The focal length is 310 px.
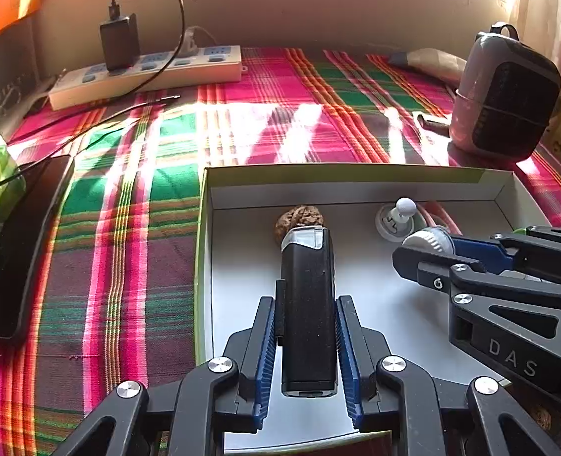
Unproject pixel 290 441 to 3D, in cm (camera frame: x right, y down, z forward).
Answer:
(0.2, 9.6, 11.3)

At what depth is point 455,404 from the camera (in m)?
0.059

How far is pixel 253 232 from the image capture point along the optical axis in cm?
18.7

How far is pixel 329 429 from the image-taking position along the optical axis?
117 mm

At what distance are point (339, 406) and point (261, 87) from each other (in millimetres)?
319

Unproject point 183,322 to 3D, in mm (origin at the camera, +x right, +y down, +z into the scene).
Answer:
(-51, 49, 149)

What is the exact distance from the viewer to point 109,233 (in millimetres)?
181

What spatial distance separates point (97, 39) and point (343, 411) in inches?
22.76

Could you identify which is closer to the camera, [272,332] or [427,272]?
[272,332]

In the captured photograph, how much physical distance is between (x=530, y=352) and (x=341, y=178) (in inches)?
5.90

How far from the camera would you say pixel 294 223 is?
0.163 metres

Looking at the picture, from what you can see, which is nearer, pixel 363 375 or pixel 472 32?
pixel 363 375

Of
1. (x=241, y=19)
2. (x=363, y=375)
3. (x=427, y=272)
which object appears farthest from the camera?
(x=241, y=19)

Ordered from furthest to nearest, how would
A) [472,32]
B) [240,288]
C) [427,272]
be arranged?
[472,32], [240,288], [427,272]

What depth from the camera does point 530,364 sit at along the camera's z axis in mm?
59

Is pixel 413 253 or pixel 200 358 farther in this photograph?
pixel 413 253

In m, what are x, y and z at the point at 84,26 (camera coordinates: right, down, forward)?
(-0.335, -0.329, 0.345)

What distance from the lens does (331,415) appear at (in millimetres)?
122

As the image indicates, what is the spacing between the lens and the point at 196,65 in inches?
12.13

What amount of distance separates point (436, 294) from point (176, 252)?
0.160 m

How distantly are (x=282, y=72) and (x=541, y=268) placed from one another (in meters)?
0.359

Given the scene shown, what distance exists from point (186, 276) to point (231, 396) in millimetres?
105

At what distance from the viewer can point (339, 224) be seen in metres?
0.195
